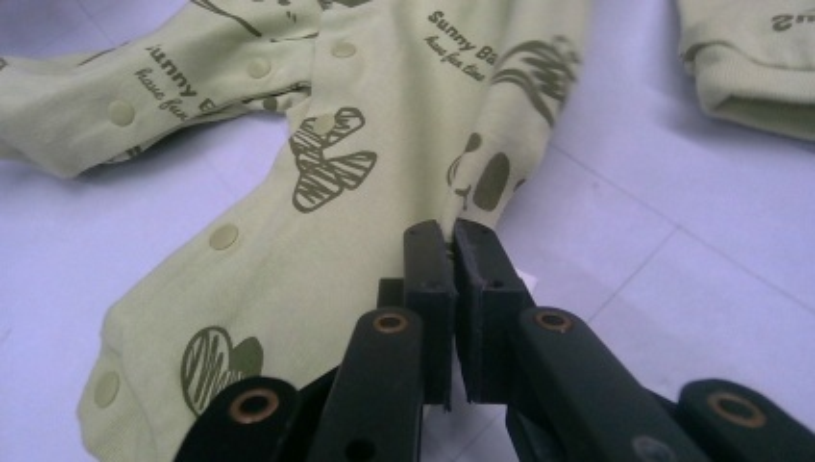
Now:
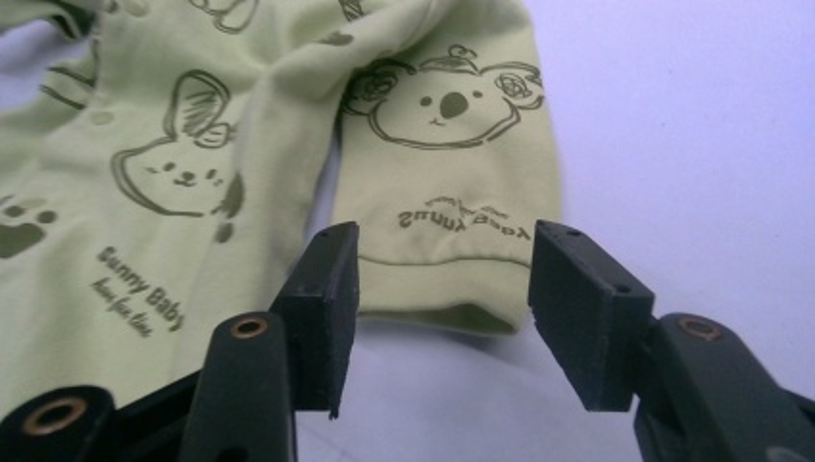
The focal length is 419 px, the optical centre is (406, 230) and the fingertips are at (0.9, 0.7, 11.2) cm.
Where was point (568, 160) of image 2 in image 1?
out of view
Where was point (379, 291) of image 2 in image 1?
[752, 83]
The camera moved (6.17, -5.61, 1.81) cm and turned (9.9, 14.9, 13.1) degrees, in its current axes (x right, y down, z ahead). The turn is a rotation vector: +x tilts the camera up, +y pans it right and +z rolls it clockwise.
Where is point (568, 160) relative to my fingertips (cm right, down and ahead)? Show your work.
In image 1: out of view, so can't triangulate
Depth ≈ 17.5 cm
Right of the camera = (x - centre x) * depth / focal length = (568 - 406) * 17.5 / 419 = 6.8 cm
Down from the camera = (y - centre y) * depth / focal length = (160 - 230) * 17.5 / 419 = -2.9 cm
Offset = (right, down, depth) - fingertips = (6.8, -2.9, 17.5) - (0.9, 0.7, 11.2) = (5.9, -3.6, 6.3) cm
If I closed now, would that point be between the fingertips? no
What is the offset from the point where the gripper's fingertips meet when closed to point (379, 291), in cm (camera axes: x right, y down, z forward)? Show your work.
In image 1: (752, 83)
Lens distortion: small
Corrected for the turn = (752, 83) rotated by (-9.9, -14.9, -13.1) degrees = (562, 126)
Parallax in x = 562 - 379 = 183 px
Pixels from centre = 562 - 406 = 156 px
Depth = (focal length * move right - pixels from centre * move ahead) / parallax = (419 * 6.17 - 156 * 1.81) / 183 = (2585.23 - 282.36) / 183 = 2302.87 / 183 = 12.6 cm
Right of the camera = (x - centre x) * depth / focal length = (379 - 406) * 12.6 / 419 = -0.8 cm
Down from the camera = (y - centre y) * depth / focal length = (291 - 230) * 12.6 / 419 = 1.8 cm
Offset = (right, down, depth) - fingertips = (-0.8, 1.8, 12.6) - (0.9, 0.7, 11.2) = (-1.7, 1.1, 1.4) cm
If I closed now, would that point be between the fingertips? maybe
